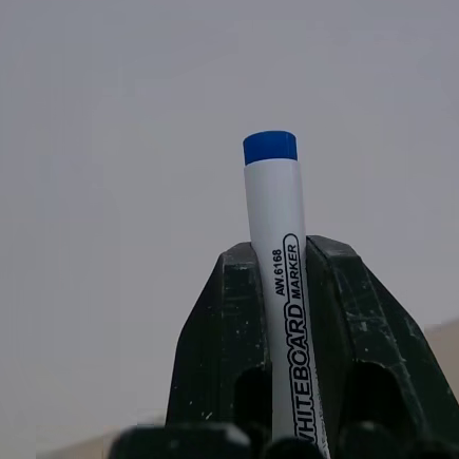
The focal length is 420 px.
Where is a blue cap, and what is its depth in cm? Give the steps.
Pixel: (270, 145)
Edge pixels: (244, 149), (296, 144)
Span in the image = sqrt((296 - 244)^2 + (149 - 144)^2) = 52 px
Physical span ≈ 1.2 cm
Distance = focal length * physical span / span in the image = 420 * 1.2 / 52 = 9.7 cm
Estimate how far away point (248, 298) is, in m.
0.072
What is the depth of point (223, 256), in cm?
8.5
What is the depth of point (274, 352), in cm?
8.7
